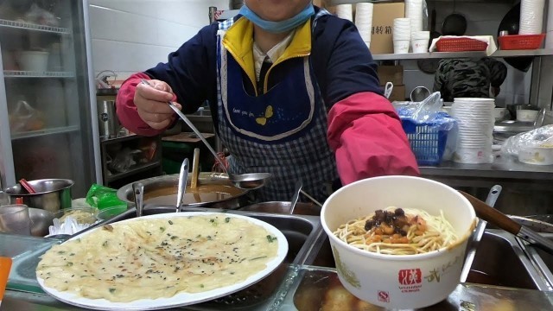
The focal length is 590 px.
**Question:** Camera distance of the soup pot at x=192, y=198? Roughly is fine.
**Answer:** approximately 126 centimetres

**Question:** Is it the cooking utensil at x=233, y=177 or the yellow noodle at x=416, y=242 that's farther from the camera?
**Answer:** the cooking utensil

